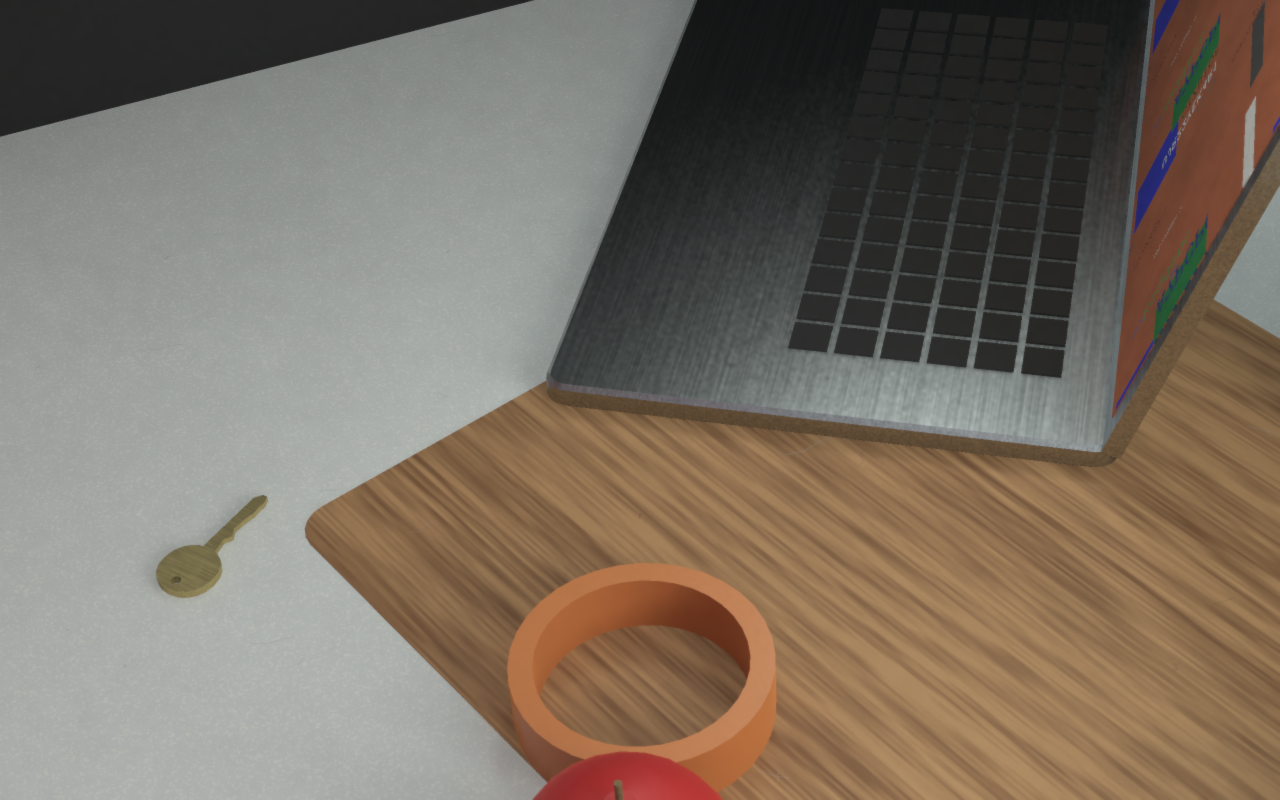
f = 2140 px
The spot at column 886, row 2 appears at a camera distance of 107.5 centimeters.
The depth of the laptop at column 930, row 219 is 94.0 centimeters.
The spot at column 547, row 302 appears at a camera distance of 93.2 centimeters.
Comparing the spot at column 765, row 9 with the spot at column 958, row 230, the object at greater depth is the spot at column 765, row 9.
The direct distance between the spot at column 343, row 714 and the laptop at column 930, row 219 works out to 34.9 centimeters.
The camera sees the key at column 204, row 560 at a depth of 82.1 centimeters.
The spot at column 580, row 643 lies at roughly 78.3 centimeters from the camera.
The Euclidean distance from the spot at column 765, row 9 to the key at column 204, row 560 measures 42.9 centimeters.
